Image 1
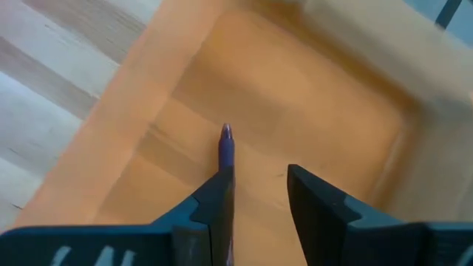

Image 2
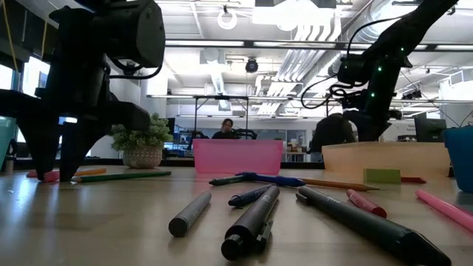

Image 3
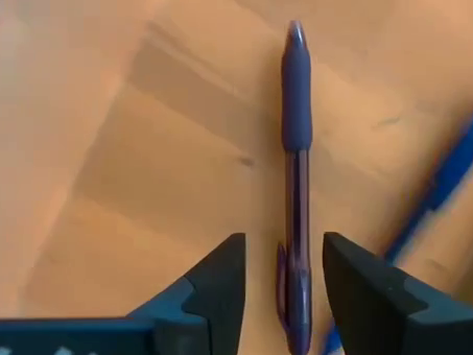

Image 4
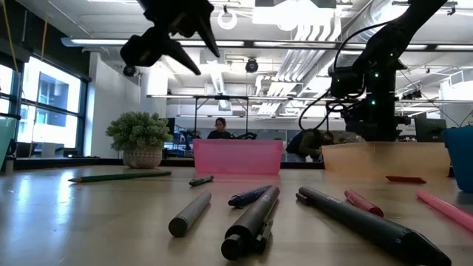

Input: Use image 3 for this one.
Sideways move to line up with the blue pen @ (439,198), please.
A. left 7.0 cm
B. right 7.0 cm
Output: B
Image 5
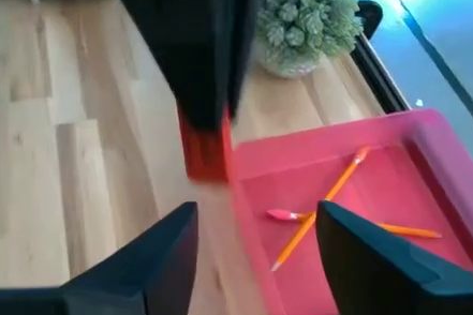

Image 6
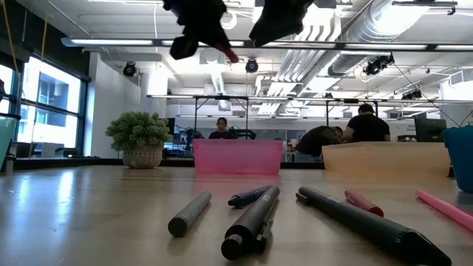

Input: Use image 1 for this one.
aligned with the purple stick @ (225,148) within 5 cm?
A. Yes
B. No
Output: A
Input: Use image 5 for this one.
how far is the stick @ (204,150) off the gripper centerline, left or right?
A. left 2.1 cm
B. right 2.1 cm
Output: A
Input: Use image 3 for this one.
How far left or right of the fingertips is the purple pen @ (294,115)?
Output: right 0.3 cm
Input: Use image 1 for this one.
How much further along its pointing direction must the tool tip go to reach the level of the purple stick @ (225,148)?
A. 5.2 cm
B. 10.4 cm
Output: A
